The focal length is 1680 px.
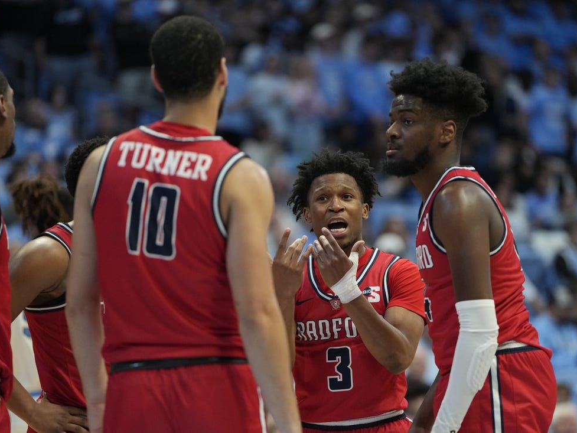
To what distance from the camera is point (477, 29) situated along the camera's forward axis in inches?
1354

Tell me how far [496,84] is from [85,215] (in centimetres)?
2423

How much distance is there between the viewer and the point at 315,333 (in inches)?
383

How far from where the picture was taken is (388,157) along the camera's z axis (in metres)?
8.90

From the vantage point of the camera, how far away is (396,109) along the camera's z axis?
8.99m

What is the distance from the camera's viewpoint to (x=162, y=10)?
2824 centimetres

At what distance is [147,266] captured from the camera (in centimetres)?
652

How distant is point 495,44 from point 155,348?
28.3 meters

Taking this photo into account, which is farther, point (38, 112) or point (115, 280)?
point (38, 112)

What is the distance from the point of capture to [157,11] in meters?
28.6

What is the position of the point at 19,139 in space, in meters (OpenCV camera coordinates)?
(-3.79, -1.09, 23.58)

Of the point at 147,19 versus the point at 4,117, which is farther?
the point at 147,19

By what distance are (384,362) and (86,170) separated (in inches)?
116

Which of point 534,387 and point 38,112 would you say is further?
point 38,112

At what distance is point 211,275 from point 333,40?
23.6 meters

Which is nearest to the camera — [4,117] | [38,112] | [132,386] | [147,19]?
[132,386]

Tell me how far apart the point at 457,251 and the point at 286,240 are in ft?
4.15

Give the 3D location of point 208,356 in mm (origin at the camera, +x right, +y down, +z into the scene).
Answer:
(-310, 540, 6467)

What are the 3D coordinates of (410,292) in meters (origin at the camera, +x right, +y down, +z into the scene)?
(0.71, 0.44, 9.79)

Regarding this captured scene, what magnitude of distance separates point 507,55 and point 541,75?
2.95 feet

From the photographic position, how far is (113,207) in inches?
259

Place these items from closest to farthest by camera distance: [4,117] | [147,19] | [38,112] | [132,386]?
[132,386]
[4,117]
[38,112]
[147,19]

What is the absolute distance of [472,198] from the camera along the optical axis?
7789mm
